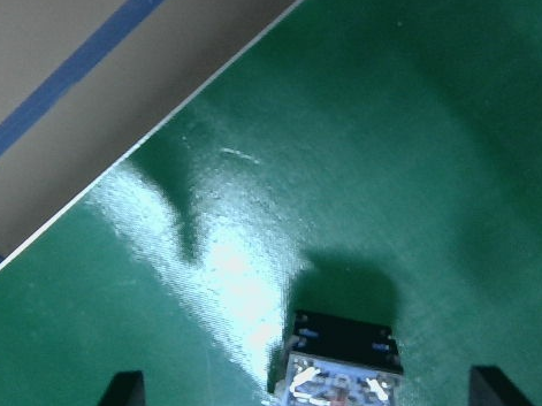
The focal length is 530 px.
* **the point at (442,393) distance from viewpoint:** 17.7 centimetres
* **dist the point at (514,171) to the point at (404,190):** 3.1 centimetres
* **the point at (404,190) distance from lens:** 15.7 centimetres
